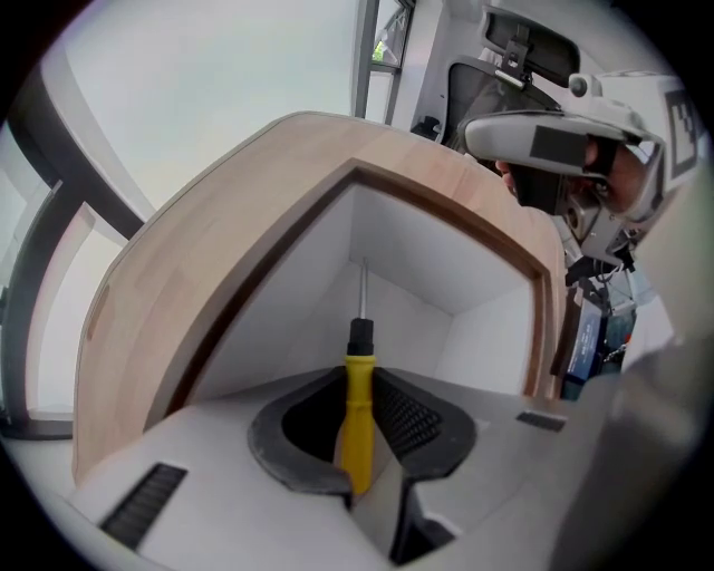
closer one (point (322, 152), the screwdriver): The screwdriver
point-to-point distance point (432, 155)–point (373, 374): 39.6 cm
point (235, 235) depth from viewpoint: 16.4 cm
